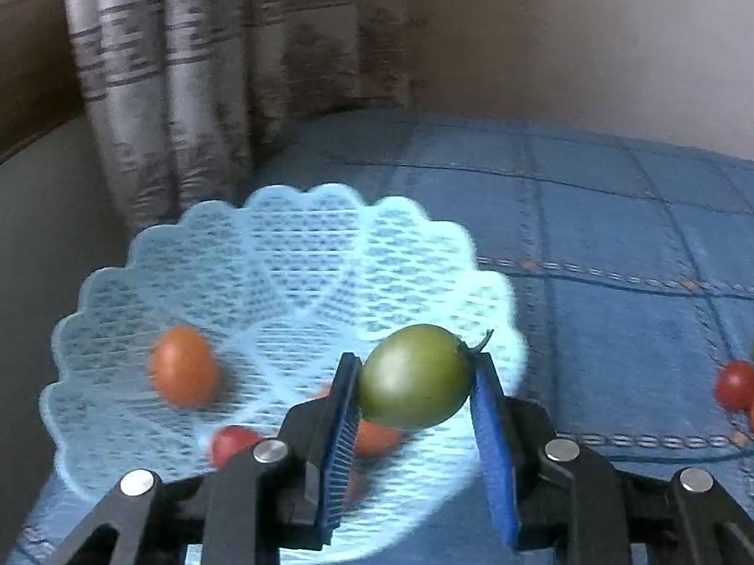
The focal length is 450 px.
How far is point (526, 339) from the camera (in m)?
0.246
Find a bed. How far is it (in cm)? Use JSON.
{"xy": [636, 230], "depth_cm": 33.4}
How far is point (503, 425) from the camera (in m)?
0.085
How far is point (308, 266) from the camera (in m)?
0.264
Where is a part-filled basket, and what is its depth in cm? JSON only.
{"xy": [243, 274], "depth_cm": 25.8}
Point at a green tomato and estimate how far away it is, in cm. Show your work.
Location: (416, 377)
Endpoints: (359, 378), (471, 378)
Size in the image = 471 − 359 = 112 px
Physical size ≈ 2.9 cm
Depth = focal length × physical size ÷ size in the image = 450 × 2.9 ÷ 112 = 11.7 cm
